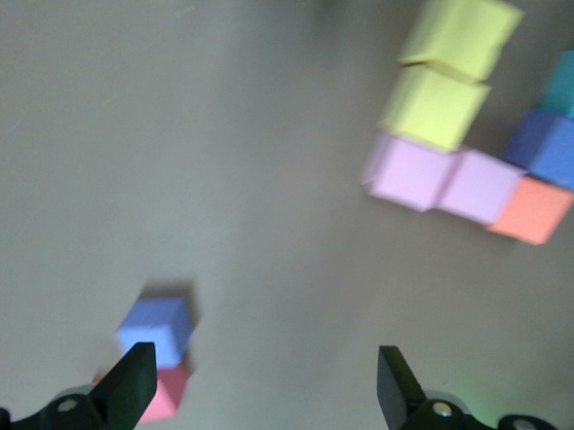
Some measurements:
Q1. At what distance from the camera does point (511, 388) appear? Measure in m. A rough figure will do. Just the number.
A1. 0.54

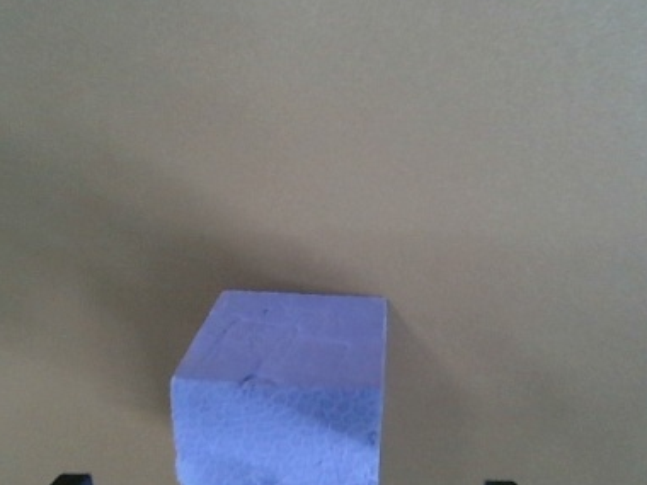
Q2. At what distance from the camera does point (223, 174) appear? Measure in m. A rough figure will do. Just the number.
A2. 0.22

